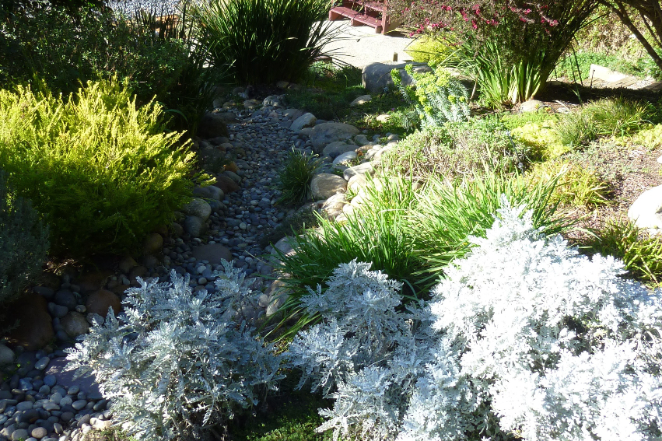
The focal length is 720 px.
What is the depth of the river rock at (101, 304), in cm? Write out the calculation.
Edges: (85, 303), (121, 303)
Physical size ≈ 16.2 cm
Size in pixels = 121 - 85 = 36 px
Distance = focal length · physical size / size in pixels = 720 · 16.2 / 36 = 324.0 cm
